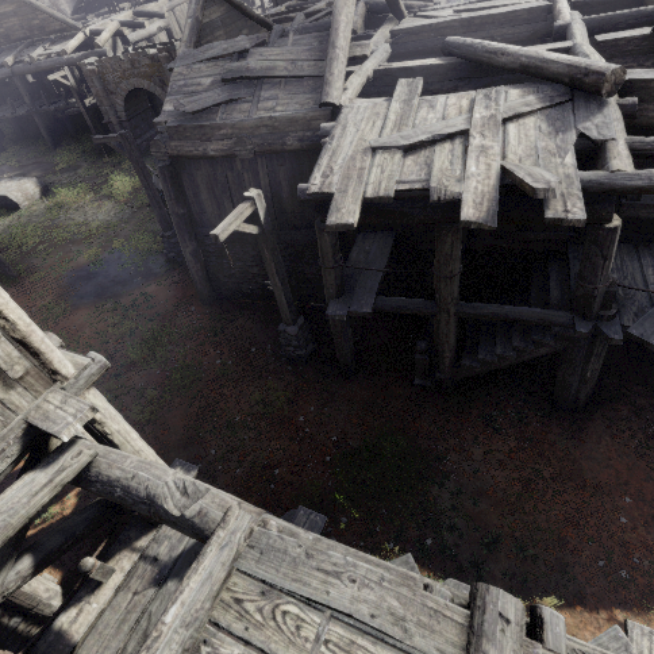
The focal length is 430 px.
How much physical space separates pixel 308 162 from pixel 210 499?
738 centimetres

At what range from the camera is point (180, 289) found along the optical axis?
1468cm

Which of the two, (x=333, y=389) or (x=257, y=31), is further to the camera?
(x=257, y=31)

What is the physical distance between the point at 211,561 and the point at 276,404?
21.9 ft

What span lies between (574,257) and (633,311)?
160 centimetres

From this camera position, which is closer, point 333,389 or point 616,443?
point 616,443

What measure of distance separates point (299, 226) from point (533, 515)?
308 inches

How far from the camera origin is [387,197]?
6.67 metres

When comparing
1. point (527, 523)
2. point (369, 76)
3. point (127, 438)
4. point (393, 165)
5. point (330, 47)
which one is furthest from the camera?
point (369, 76)

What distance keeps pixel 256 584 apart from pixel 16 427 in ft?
10.4

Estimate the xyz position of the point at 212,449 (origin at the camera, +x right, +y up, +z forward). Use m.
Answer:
(-2.62, -2.73, 10.05)

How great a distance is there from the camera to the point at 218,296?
1373cm

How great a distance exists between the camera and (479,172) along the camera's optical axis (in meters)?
6.33

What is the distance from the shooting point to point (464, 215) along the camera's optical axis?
597cm

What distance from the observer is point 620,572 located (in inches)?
289

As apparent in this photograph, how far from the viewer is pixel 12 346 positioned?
458cm

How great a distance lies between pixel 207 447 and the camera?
33.1 feet

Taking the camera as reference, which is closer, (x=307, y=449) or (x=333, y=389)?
(x=307, y=449)

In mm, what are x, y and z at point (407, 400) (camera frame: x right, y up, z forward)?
(1807, -1619, 10128)

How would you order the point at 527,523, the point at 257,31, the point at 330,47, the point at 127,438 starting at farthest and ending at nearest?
the point at 257,31 > the point at 330,47 > the point at 527,523 > the point at 127,438

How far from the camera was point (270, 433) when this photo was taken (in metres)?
10.1

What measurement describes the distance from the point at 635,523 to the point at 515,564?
2.13 m

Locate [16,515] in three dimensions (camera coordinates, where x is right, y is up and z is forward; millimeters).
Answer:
(-3130, -1875, 4428)
